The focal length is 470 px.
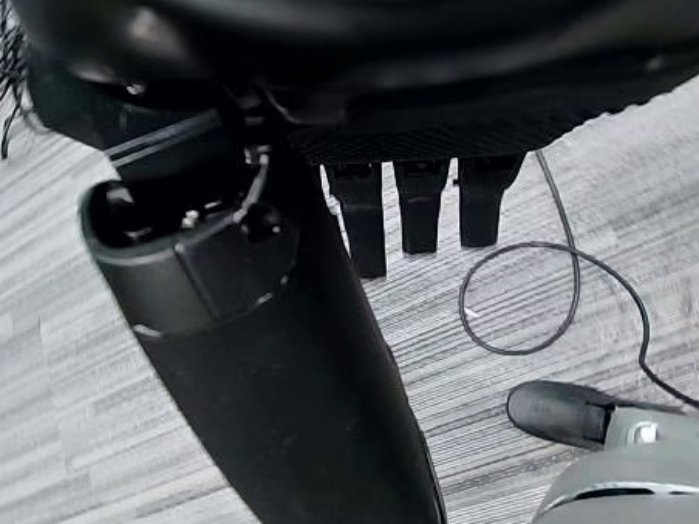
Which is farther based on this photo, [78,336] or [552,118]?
[78,336]

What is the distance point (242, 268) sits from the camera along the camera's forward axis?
0.066 m

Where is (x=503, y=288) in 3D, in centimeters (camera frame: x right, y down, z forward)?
(21.1, 3.5, 63.5)

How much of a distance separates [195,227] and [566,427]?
0.591 meters

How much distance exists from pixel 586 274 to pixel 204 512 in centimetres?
69.0

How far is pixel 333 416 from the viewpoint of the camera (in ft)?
0.258

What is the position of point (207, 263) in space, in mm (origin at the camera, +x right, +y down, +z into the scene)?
(-19, 0, 64)

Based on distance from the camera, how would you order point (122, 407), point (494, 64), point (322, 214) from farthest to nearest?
1. point (122, 407)
2. point (322, 214)
3. point (494, 64)

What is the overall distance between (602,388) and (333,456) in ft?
1.973

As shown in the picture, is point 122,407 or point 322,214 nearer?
point 322,214

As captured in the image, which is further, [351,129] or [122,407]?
[122,407]

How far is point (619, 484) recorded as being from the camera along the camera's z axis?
21.5 centimetres

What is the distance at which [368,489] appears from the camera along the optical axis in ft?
0.281

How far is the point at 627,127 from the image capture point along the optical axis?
604mm

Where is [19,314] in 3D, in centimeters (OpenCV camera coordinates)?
(-68.2, 10.9, 98.0)

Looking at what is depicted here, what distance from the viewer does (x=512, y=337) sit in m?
0.622

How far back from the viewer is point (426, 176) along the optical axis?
12.7 cm

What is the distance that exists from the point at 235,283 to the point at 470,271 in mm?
618

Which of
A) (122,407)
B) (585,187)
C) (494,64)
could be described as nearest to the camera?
(494,64)

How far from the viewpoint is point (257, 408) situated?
0.074m

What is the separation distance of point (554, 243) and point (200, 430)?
2.025 ft

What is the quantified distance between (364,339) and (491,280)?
0.592 meters

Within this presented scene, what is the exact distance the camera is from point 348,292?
80 millimetres
